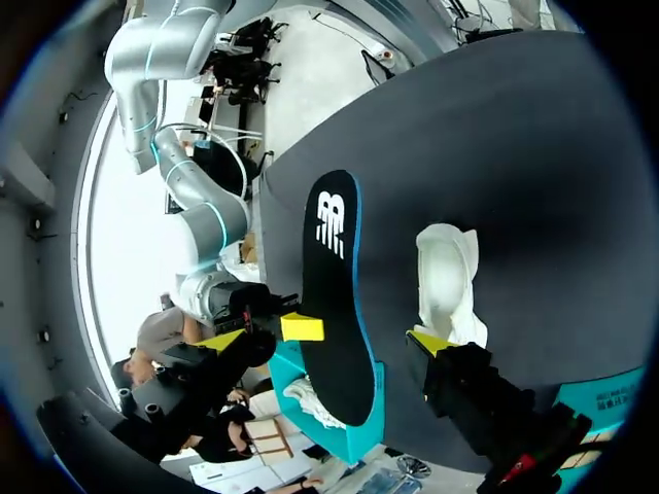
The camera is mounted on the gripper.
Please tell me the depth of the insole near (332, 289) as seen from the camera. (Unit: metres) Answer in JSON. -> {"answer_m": 0.184}
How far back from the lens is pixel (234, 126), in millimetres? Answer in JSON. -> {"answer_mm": 2933}
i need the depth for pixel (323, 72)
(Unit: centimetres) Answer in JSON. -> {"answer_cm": 161.6}
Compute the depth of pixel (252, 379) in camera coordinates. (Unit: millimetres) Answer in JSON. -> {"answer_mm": 2722}
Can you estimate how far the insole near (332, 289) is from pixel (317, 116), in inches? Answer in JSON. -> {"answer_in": 79.2}
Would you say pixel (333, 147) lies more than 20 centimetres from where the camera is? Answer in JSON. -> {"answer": true}
